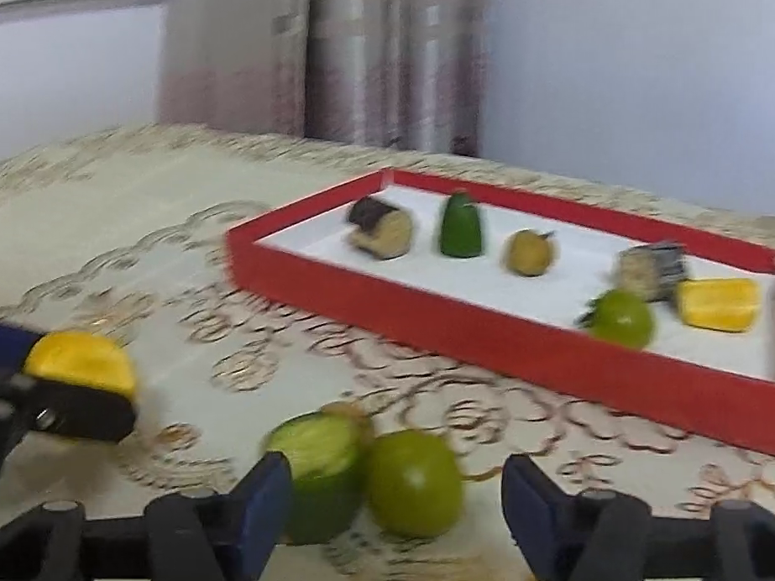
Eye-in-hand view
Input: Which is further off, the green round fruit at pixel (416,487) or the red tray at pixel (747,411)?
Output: It would be the red tray.
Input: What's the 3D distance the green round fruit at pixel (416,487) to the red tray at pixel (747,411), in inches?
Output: It comes to 5.7 in.
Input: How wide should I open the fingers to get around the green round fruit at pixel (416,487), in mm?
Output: Best guess: 31 mm.
